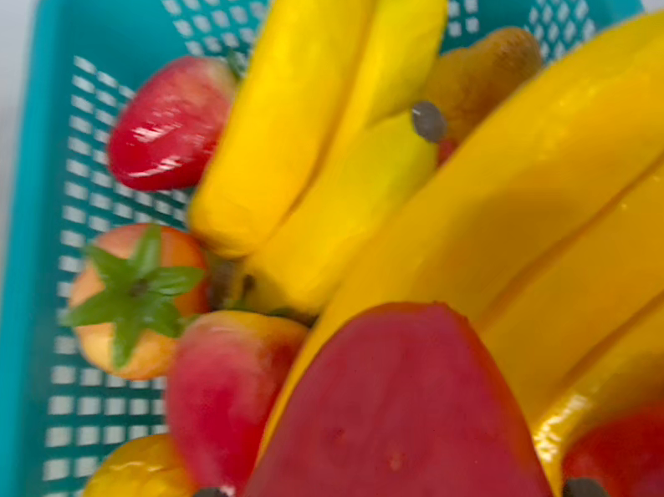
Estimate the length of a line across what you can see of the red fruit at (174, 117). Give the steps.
True size ≈ 6.7 cm
Edge pixels: (139, 189), (205, 57)
Apparent size = √((205 - 139)² + (189 - 57)²) = 148 px
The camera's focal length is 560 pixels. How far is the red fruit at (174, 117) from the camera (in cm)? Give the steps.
Distance from the camera = focal length · true size / apparent size = 560 · 6.7 / 148 = 25.4 cm
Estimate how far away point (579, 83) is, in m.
0.131
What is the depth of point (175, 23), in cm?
30.6
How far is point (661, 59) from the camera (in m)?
0.125
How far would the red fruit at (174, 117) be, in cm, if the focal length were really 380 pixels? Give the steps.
Distance from the camera = focal length · true size / apparent size = 380 · 6.7 / 148 = 17.2 cm
